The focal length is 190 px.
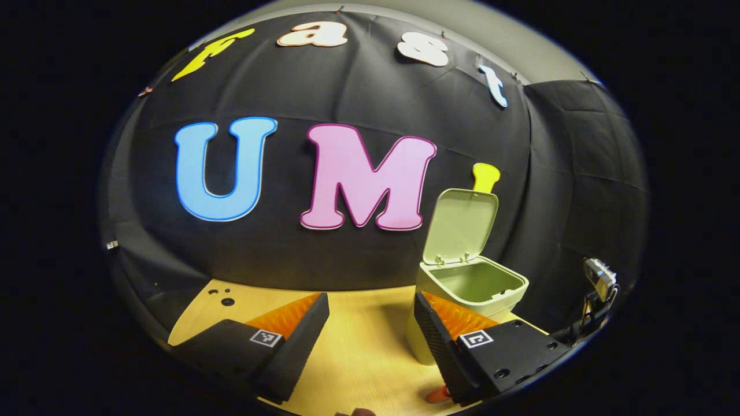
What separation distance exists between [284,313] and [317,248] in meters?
0.43

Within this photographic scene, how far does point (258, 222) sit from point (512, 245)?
1102mm

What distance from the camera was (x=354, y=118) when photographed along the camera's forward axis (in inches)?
16.77

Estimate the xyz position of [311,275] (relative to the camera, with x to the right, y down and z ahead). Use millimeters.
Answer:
(-189, 239, 550)

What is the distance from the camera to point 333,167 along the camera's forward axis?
446 mm

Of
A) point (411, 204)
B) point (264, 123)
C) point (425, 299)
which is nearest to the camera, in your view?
point (425, 299)

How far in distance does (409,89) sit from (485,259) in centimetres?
60.3

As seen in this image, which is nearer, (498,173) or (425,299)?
(425,299)

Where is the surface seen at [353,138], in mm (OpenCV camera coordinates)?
(-42, -210, 438)

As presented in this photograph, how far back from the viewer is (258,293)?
517 millimetres

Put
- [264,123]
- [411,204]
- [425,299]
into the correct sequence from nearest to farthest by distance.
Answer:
[425,299] → [264,123] → [411,204]

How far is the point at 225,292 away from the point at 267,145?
60.2 cm

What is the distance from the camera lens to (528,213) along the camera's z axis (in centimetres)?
67.0

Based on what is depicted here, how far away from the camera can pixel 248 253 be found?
1.541 feet

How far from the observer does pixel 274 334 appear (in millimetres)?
64

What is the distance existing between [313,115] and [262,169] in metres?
0.20

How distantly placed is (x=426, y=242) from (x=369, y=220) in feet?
0.64

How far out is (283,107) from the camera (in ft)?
1.20

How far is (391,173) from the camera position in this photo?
1.618 feet

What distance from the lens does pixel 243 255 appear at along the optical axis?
46.8cm

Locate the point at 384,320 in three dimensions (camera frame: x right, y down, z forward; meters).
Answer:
(0.047, 0.390, 0.485)

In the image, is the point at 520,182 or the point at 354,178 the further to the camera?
the point at 520,182
